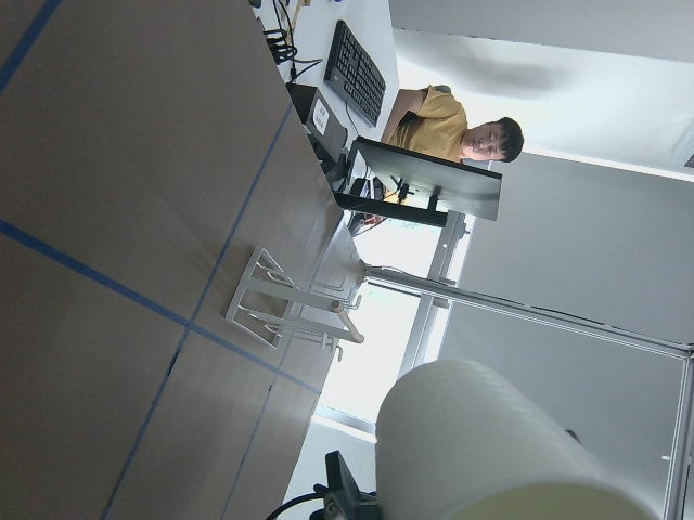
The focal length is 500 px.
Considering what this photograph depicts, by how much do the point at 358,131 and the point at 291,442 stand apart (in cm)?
89.3

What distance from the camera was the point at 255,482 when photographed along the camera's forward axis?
1.115 metres

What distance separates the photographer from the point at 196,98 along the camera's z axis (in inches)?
23.85

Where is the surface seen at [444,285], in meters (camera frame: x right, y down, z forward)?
(0.282, 0.066, 1.474)

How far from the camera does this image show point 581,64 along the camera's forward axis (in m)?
2.166

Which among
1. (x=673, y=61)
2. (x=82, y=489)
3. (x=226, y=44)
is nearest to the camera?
(x=82, y=489)

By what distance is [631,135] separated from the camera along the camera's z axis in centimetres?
250.9

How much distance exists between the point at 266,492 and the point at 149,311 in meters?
0.762

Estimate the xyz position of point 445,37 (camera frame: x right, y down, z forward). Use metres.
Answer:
(0.441, -1.022, 2.280)

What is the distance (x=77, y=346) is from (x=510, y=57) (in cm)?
225.8

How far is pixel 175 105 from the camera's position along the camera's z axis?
1.884ft

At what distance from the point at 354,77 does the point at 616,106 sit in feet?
5.347

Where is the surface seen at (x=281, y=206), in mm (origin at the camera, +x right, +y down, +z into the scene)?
(-117, -100, 894)

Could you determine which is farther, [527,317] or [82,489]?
[527,317]

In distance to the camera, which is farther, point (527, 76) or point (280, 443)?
point (527, 76)

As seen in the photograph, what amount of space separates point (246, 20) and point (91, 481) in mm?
606

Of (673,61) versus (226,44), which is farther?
(673,61)

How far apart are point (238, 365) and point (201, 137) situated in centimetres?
42.3

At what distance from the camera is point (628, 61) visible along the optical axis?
2065mm

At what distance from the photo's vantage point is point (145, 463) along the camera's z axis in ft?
2.264

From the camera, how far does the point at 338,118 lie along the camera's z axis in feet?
4.364

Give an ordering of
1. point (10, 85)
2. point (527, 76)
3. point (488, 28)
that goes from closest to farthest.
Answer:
point (10, 85) → point (488, 28) → point (527, 76)

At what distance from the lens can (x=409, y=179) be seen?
1228mm
